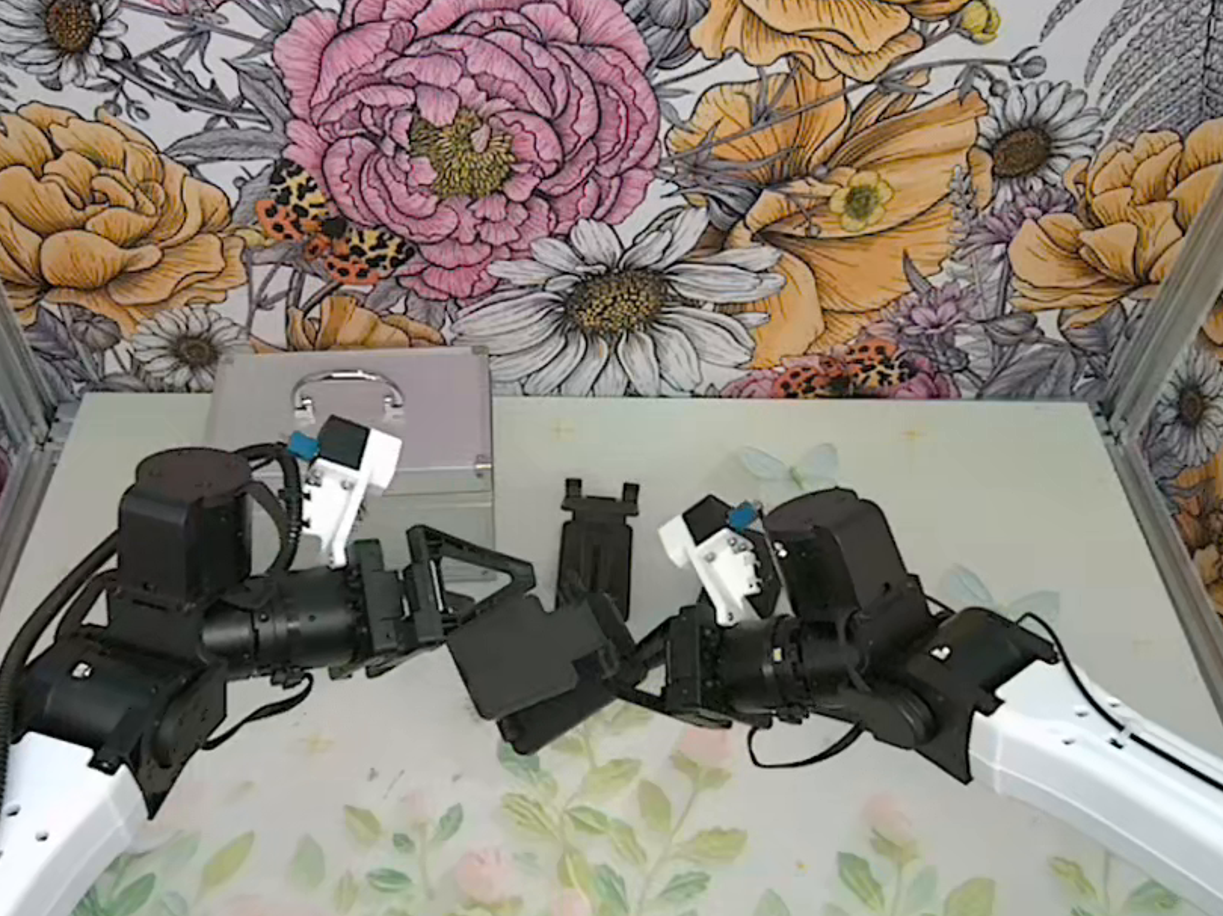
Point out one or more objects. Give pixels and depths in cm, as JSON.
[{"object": "black folded phone stand front", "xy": [597, 550], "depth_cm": 102.9}]
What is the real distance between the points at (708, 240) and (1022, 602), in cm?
45.6
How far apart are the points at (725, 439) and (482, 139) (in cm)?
41.3
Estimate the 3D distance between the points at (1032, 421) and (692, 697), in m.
0.757
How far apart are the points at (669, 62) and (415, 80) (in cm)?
21.8
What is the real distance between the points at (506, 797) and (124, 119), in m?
0.677
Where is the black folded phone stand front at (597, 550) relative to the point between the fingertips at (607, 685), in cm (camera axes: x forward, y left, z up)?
24.2, -0.5, 8.5
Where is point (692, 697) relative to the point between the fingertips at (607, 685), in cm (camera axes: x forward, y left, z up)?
-10.1, -4.4, 0.8
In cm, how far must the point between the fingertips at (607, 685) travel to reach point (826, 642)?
17.4
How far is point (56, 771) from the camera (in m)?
0.502
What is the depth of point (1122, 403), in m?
1.262
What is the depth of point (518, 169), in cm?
105.8
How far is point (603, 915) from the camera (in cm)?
89.1
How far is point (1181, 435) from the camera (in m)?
1.194
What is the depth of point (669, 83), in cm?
99.4
